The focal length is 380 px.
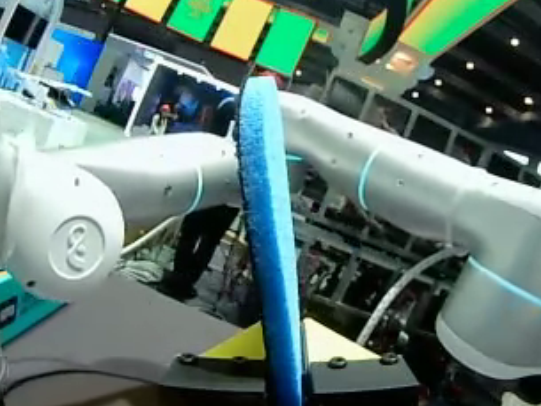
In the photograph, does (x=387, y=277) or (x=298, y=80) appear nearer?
(x=387, y=277)

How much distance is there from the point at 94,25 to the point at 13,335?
7.631 m

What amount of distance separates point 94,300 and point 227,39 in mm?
6813

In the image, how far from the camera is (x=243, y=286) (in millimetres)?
3144

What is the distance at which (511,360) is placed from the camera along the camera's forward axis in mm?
283

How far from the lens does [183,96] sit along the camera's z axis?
662.1 centimetres

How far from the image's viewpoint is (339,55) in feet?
22.302

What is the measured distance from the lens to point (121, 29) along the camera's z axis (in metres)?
6.494

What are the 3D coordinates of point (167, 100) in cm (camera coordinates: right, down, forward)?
(-193.0, -187.6, 661.5)

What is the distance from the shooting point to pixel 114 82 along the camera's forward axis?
652.5 cm

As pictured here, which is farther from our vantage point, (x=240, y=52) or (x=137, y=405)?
(x=240, y=52)

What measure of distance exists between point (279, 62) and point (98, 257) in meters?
7.132

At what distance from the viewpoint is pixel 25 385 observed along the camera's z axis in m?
0.452

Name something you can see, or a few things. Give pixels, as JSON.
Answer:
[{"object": "insole", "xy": [270, 295]}]

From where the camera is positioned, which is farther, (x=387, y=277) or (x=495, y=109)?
(x=495, y=109)

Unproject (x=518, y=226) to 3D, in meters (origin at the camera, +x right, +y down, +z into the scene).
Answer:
(0.219, 0.023, 0.281)

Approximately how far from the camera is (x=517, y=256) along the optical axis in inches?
11.01

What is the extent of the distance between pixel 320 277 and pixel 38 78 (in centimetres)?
507.6
